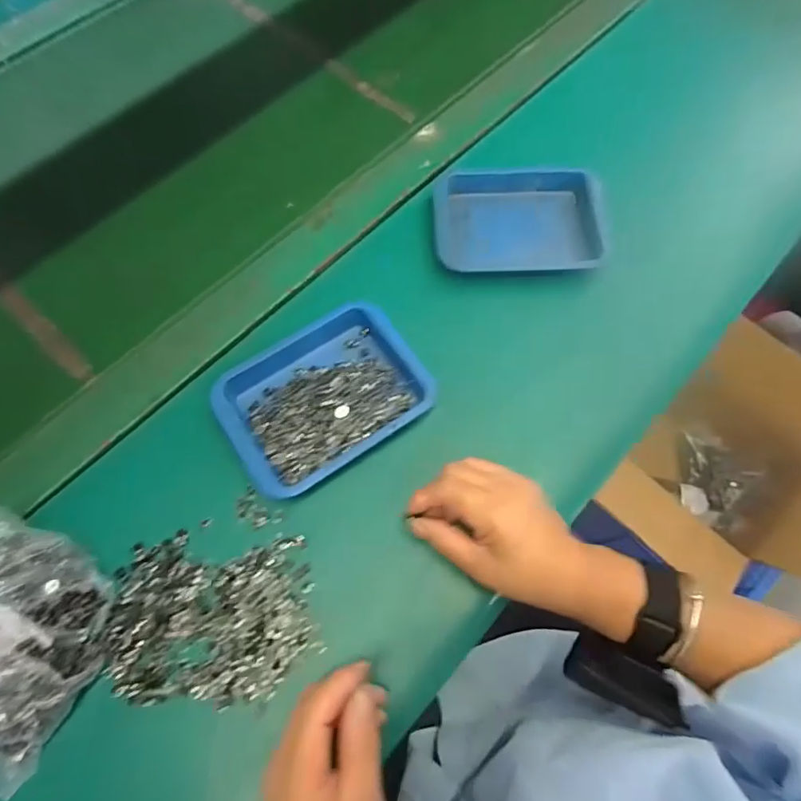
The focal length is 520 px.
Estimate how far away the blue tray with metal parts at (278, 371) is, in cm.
42.4
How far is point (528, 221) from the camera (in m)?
0.48
